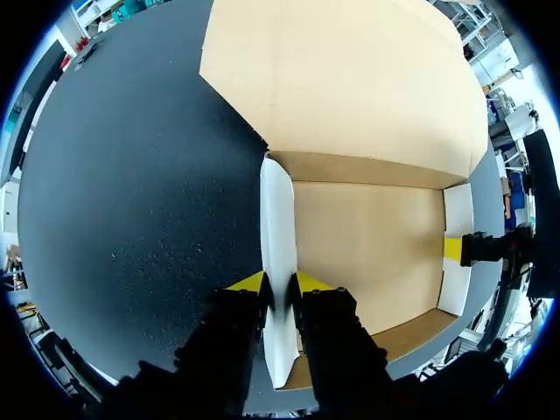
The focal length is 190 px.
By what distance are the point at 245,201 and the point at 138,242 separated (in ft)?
0.290

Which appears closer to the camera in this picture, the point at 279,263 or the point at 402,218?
the point at 279,263

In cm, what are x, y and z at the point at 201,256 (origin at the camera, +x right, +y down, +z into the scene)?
(-5.3, 3.4, 11.1)

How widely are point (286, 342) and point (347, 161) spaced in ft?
0.400

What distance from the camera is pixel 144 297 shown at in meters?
0.099

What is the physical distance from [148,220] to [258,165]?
0.090 m

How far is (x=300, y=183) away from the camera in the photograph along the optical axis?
123mm

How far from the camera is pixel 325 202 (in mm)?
122

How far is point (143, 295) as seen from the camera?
0.100 meters

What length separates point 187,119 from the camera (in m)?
0.120

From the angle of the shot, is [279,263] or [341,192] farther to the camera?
[341,192]

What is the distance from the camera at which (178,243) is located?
110 mm

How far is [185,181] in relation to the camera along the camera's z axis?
0.115 meters

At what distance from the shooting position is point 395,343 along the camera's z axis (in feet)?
0.320

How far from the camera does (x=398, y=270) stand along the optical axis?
5.02 inches

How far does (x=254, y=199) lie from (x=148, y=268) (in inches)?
3.74

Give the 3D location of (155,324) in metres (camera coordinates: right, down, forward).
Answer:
(-0.100, 0.094, 0.097)

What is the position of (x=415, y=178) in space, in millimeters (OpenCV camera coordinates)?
(107, -22, 119)

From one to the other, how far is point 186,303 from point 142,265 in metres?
0.044

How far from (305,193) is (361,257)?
0.062 m
